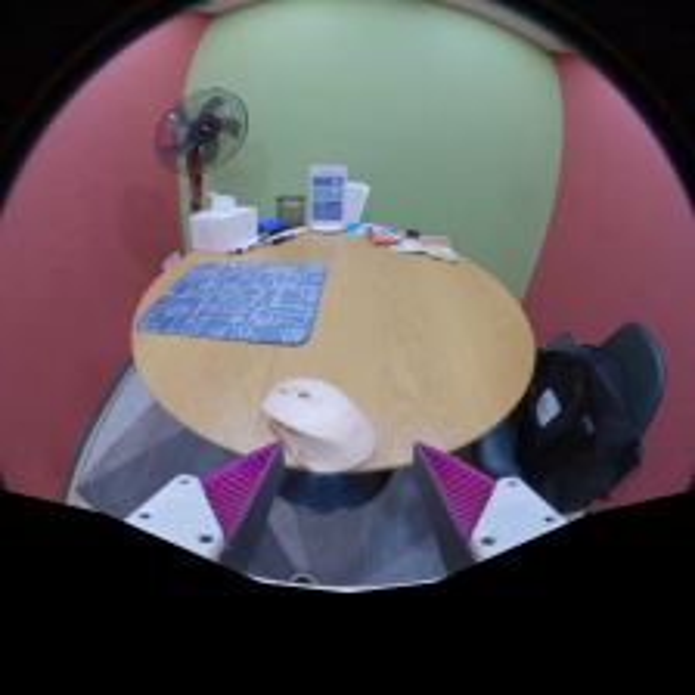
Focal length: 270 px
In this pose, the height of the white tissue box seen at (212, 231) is 3.4 inches.
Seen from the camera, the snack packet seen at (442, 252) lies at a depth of 26.6 inches.
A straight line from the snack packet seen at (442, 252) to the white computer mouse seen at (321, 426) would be 24.7 inches long.
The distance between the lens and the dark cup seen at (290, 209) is 27.3 inches.
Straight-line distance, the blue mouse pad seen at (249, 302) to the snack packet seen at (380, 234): 16.8 inches.
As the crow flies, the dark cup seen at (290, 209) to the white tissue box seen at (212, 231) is 9.5 inches.
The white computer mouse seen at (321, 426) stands 1.7 inches high.
